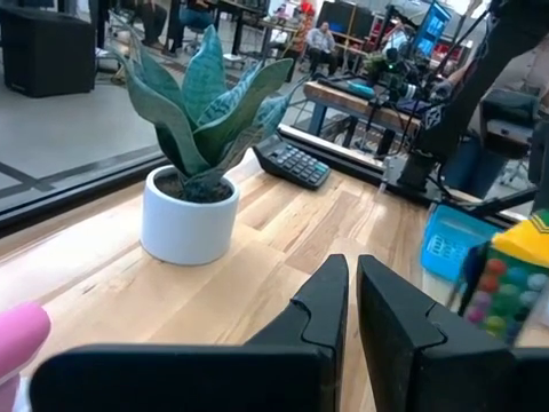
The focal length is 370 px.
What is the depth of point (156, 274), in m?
0.370
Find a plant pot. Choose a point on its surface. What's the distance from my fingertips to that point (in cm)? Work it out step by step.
Where the fingertips would meet: at (358, 274), depth ≈ 11.0 cm
Plant pot: at (188, 228), depth ≈ 37.3 cm
Forward = object depth - fingertip depth = 37.3 - 11.0 = 26.3 cm
Right of the fingertips ≈ -14.7 cm
Down from the fingertips ≈ 0.0 cm
Total distance = √(forward² + right² + down²) = √(26.3² + (-14.7)² + 0.0²) = 30.1 cm
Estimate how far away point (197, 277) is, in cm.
38.3
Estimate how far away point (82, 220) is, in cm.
40.8
